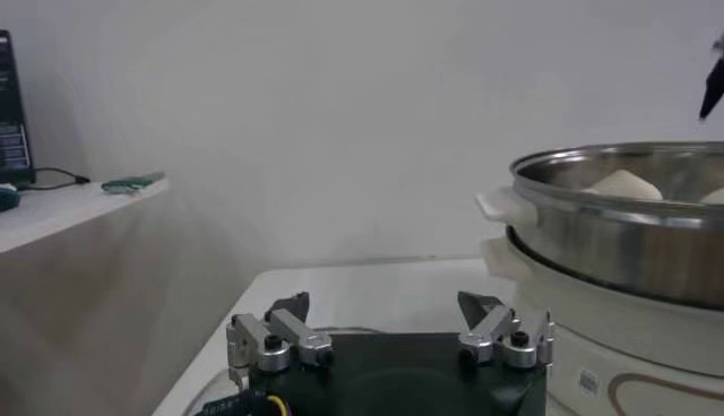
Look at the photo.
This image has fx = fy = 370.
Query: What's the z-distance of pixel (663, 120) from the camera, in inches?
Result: Maybe 24.1 inches.
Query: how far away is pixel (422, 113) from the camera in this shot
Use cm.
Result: Maybe 64.0 centimeters.
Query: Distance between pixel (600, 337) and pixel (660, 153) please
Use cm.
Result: About 28.6 centimeters apart.
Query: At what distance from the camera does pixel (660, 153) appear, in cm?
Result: Pixel (660, 153) sits about 45.0 centimeters away.
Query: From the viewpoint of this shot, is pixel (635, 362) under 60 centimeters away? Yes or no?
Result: Yes.
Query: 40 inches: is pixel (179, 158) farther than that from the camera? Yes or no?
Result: No.
